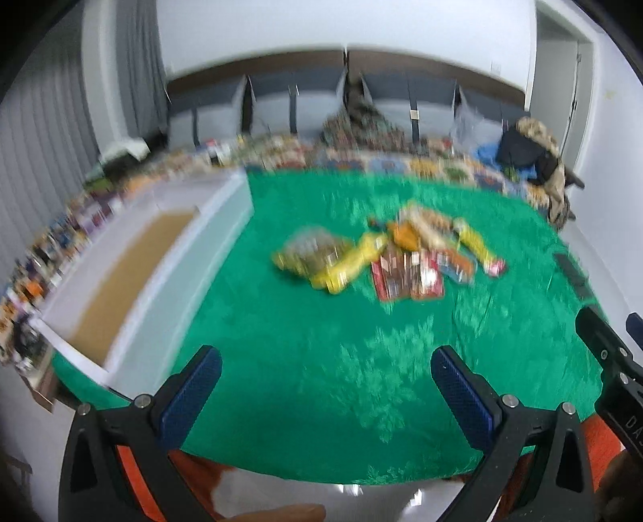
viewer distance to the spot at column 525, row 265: 426 mm.
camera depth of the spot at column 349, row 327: 347 mm.
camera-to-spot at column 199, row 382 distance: 84 mm.
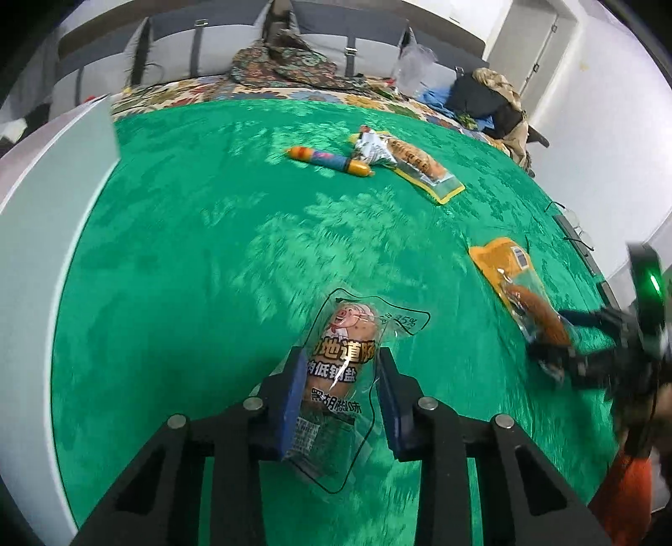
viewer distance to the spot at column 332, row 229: 208 mm.
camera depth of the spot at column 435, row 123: 751 mm.
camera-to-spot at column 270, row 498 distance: 96 mm.
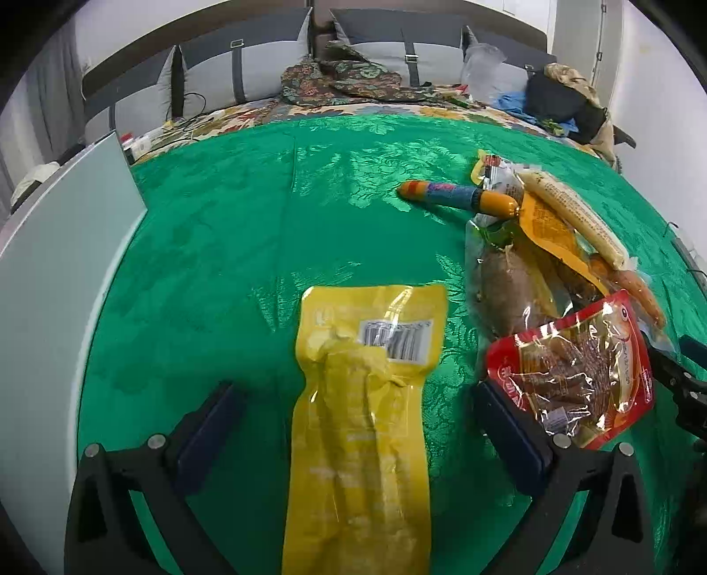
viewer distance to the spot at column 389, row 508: 68 mm.
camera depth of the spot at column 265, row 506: 80 mm.
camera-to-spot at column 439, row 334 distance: 102 mm.
